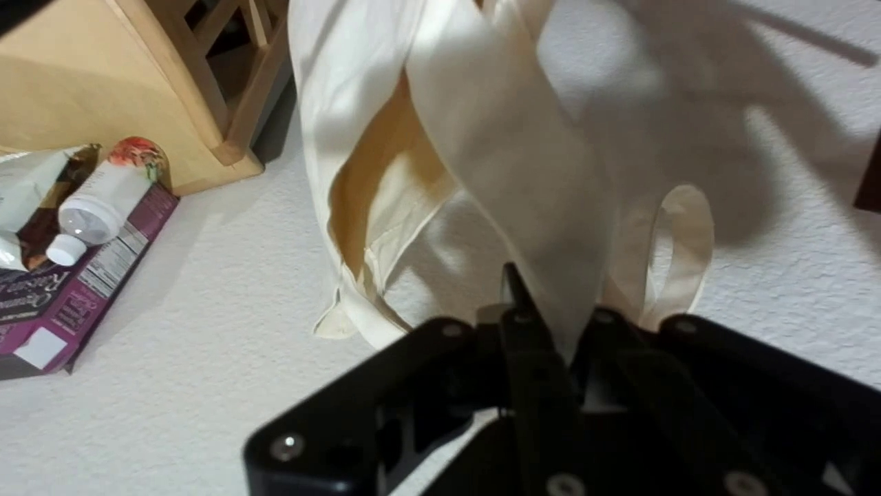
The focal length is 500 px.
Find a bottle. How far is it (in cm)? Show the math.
Pixel: (96, 209)
Endpoints: (51, 260), (157, 145)
Apparent span = √((157 − 51)² + (260 − 145)²) = 156 px
Real span ≈ 20.7 cm
Depth = focal length × real span / apparent span = 500 × 20.7 / 156 = 66.3 cm
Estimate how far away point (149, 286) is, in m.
0.64
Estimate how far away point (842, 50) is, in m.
0.53
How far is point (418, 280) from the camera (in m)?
0.49
